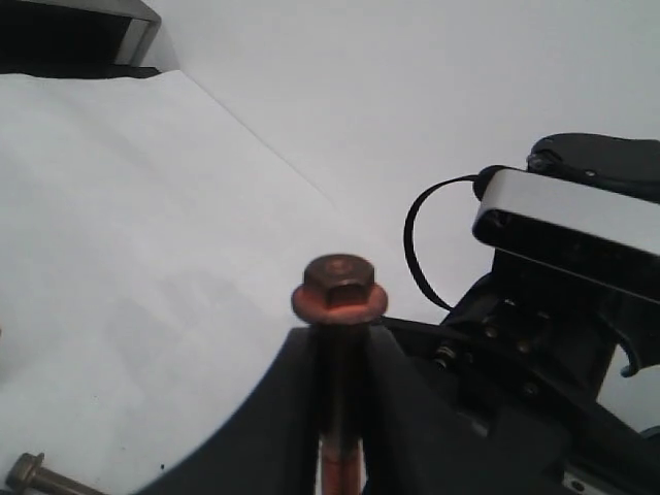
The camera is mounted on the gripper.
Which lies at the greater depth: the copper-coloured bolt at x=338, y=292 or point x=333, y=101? point x=333, y=101
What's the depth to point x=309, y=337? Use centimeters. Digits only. 10.7
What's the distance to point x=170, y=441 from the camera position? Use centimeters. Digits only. 31.2
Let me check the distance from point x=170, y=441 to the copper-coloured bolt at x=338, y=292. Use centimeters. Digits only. 26.5
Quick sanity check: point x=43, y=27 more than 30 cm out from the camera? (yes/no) Yes.
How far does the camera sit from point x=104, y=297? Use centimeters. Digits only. 36.4
